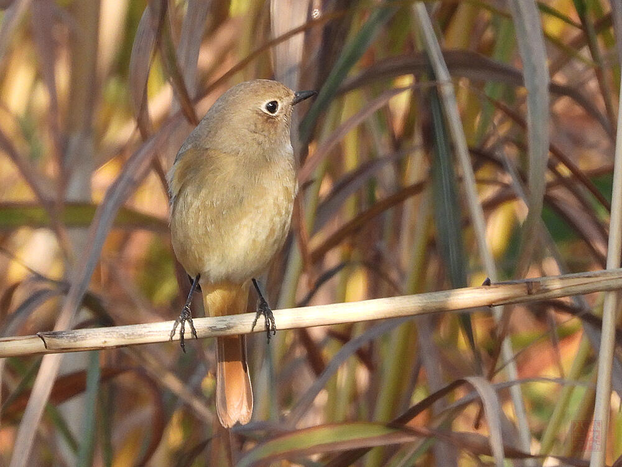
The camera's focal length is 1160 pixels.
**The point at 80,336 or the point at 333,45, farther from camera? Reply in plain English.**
The farther one is the point at 333,45.

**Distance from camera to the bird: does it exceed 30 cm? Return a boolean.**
true

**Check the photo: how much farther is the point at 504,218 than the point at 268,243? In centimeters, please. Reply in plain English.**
My estimate is 14.5 cm.

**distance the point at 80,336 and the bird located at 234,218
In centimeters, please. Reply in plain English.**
Just about 11.0 cm.

